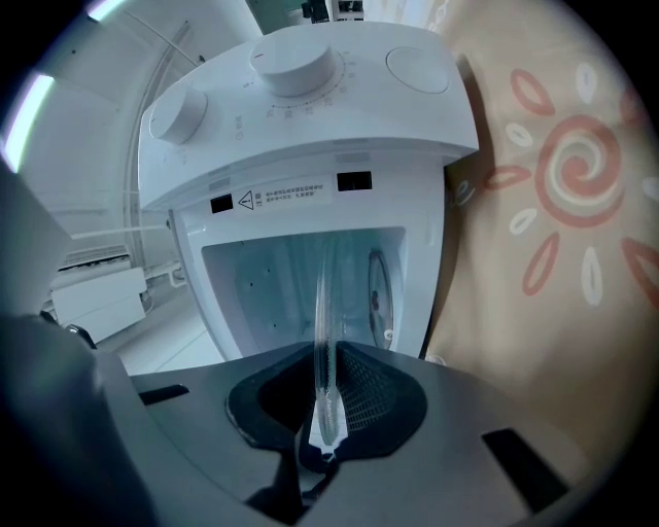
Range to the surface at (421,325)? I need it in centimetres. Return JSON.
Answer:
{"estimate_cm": 12.6}
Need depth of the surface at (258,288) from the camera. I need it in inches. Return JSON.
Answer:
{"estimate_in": 10.1}
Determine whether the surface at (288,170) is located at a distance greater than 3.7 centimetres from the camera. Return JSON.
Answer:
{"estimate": true}
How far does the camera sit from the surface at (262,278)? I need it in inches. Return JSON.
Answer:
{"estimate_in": 10.5}
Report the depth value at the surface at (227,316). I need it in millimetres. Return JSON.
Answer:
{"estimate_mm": 144}
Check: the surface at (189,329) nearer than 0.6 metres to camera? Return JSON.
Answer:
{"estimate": false}
